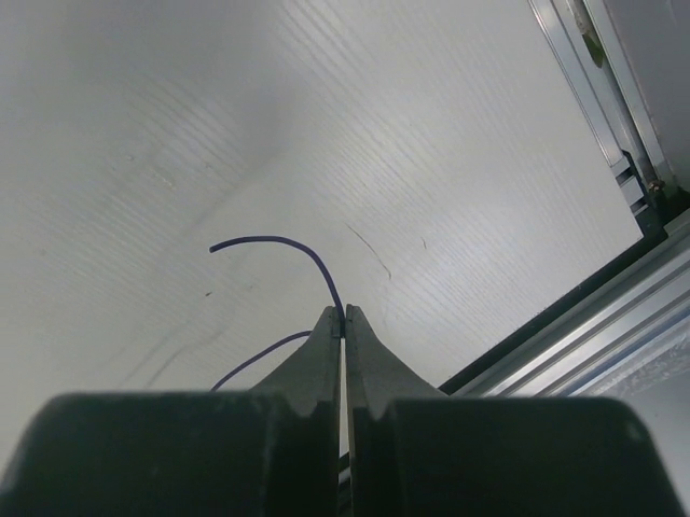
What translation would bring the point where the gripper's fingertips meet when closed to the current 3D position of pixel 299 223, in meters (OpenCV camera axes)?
(-0.024, -0.040, 0.080)

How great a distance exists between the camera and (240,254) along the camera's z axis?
0.233 meters

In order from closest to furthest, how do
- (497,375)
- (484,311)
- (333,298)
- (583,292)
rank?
(333,298) < (484,311) < (583,292) < (497,375)

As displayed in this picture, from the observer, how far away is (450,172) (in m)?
0.231

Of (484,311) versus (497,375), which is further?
(497,375)

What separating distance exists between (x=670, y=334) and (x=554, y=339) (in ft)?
0.338

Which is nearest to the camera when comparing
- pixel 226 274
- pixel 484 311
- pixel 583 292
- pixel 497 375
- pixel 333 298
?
pixel 226 274

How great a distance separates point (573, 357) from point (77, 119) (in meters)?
0.363

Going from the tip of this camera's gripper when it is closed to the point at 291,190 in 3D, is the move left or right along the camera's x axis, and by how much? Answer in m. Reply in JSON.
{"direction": "left", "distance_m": 0.027}

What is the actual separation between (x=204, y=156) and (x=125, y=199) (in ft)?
0.148

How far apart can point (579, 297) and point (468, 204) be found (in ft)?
0.452

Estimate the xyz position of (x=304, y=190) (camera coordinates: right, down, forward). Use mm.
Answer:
(-22, -39, 220)

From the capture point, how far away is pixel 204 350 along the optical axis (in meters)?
0.261

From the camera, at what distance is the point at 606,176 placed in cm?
25.2

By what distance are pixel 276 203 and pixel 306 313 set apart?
0.249ft

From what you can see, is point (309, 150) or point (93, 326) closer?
point (309, 150)

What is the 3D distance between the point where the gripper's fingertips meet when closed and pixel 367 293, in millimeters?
114

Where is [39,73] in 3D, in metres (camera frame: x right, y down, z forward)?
(-0.127, -0.079, 0.173)

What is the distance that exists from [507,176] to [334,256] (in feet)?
0.357

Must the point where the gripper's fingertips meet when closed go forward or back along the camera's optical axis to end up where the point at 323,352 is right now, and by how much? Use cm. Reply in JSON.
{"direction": "back", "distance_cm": 4.9}

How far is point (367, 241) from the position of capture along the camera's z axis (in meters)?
0.244

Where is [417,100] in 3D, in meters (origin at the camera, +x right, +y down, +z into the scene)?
(0.035, -0.081, 0.208)

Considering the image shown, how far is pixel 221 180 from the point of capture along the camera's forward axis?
21.0cm

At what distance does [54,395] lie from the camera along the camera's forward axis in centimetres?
25.7

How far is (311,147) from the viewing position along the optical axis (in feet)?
0.688

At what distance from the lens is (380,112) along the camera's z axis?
0.208 meters
